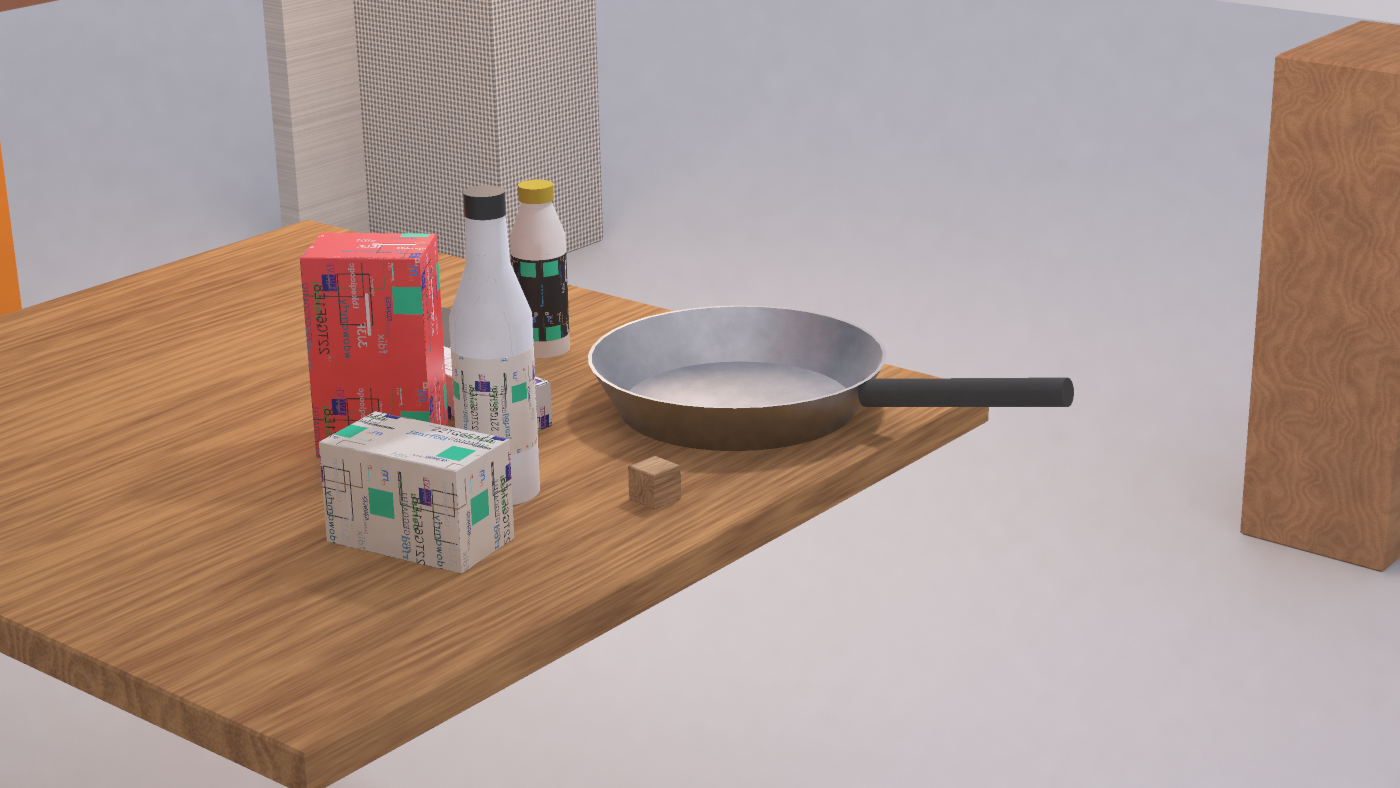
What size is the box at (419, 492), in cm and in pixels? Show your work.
Real span ≈ 13.6 cm
Endpoints: (321, 472), (512, 511)
Span in the image = √((512 − 321)² + (511 − 472)²) = 195 px
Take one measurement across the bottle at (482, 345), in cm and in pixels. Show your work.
Real span ≈ 5.9 cm
Endpoints: (451, 347), (533, 343)
Span in the image = √((533 − 451)² + (347 − 343)²) = 82 px
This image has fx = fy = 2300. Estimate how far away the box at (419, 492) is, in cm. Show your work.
Distance = focal length × real span ÷ span in the image = 2300 × 13.6 ÷ 195 = 160.4 cm
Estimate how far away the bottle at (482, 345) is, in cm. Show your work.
Distance = focal length × real span ÷ span in the image = 2300 × 5.9 ÷ 82 = 165.5 cm
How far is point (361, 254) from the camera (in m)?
1.72
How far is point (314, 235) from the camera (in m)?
2.33
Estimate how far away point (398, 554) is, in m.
1.60
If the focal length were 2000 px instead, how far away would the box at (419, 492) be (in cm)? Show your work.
Distance = focal length × real span ÷ span in the image = 2000 × 13.6 ÷ 195 = 139.5 cm
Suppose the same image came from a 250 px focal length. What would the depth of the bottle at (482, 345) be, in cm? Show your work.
Distance = focal length × real span ÷ span in the image = 250 × 5.9 ÷ 82 = 18.0 cm
